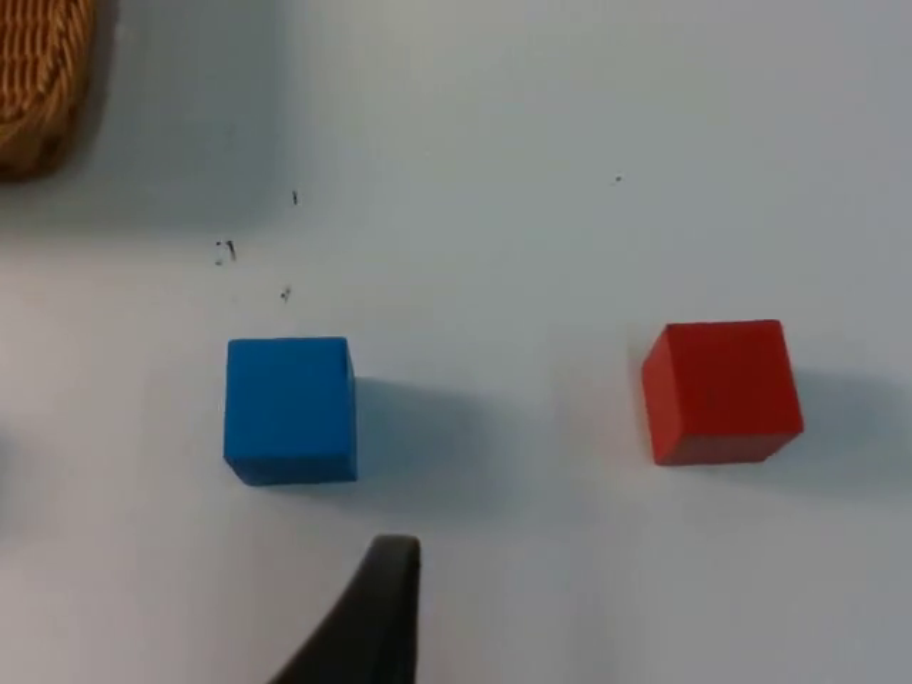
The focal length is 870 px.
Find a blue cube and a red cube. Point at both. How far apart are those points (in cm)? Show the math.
Blue cube: pixel (289, 408), depth ≈ 34.5 cm
Red cube: pixel (720, 391), depth ≈ 34.8 cm
Gap across the image ≈ 17.2 cm
Depth gap = 34.8 − 34.5 = 0.3 cm
Total distance = √(gap across the image² + depth gap²) = √(17.2² + 0.3²) = 17.2 cm
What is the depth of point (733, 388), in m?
0.349
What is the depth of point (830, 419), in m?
0.397
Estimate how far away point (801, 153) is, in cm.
45.5
